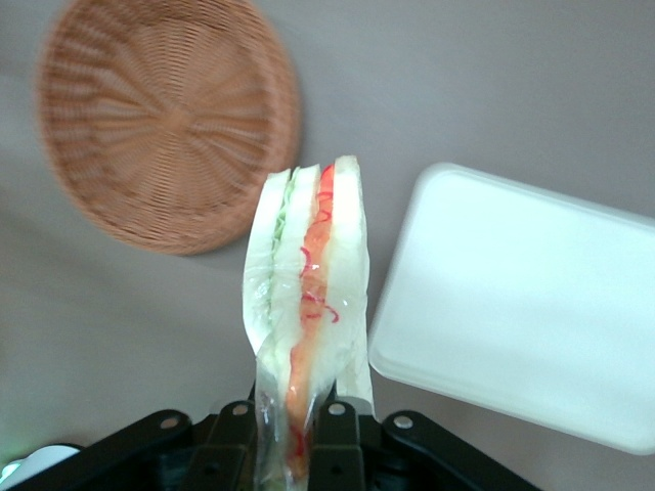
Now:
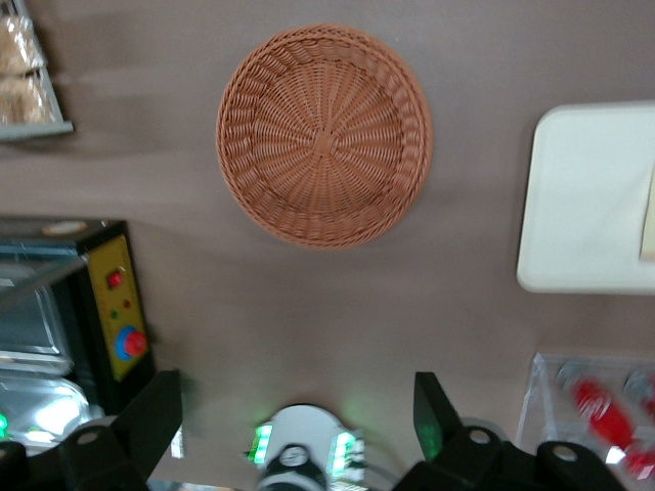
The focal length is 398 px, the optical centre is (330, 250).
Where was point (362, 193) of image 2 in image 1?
[208, 195]
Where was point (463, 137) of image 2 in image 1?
hidden
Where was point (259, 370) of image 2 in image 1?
[31, 384]
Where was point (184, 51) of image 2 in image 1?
out of view
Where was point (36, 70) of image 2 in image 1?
out of view
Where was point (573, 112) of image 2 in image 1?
[465, 177]
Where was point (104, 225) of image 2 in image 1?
out of view
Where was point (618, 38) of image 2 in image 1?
[524, 112]
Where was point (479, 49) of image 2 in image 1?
[380, 73]
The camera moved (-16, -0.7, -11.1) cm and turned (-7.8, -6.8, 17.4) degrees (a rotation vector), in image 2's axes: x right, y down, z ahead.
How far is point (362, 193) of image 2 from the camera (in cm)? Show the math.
In image 1: (208, 195)
Lens distortion: small
Without the rotation = (208, 195) rotated by (7.8, 6.8, -17.4) degrees = (237, 174)
Parallax in x = 237 − 362 = -125 px
Pixels from centre = 237 − 330 = -93 px
Depth = (focal length × move right − pixels from centre × move ahead) / parallax = (398 × (-16) − (-93) × (-11.1)) / (-125) = (-6368 − 1032.3) / (-125) = -7400.3 / (-125) = 59.2 cm
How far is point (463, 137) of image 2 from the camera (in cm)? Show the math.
In image 1: hidden, so can't triangulate
Depth ≈ 55.6 cm
